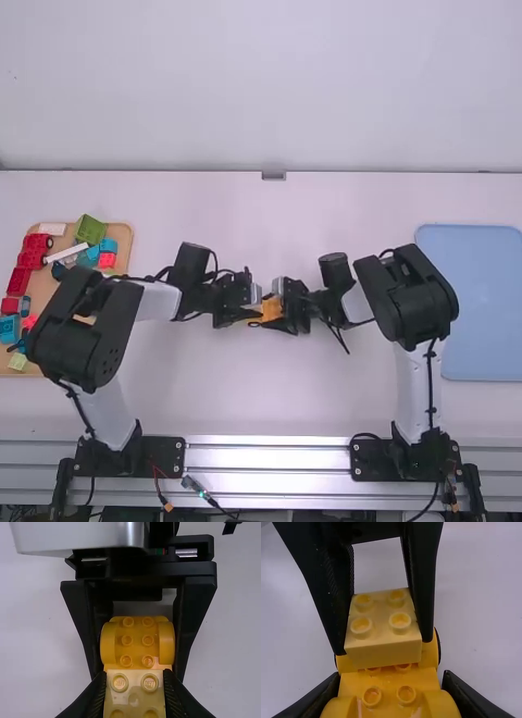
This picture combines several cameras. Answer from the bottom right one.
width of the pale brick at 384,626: 3.3 cm
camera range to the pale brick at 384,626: 7.5 cm
